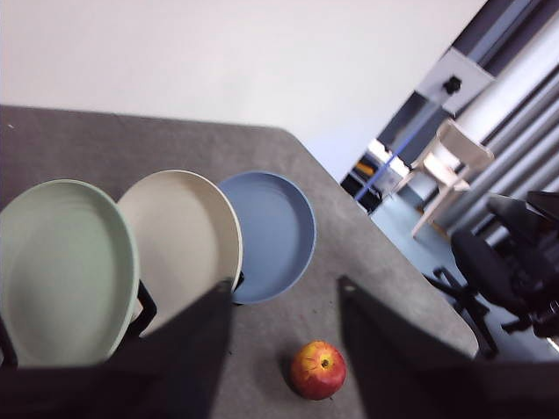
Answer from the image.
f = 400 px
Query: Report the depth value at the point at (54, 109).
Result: About 28.3 inches from the camera.
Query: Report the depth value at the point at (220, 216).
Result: About 17.8 inches from the camera.
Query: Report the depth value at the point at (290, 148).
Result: About 43.2 inches from the camera.
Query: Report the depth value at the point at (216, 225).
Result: About 18.0 inches from the camera.
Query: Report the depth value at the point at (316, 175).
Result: About 41.6 inches from the camera.
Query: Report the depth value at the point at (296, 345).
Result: About 24.1 inches from the camera.
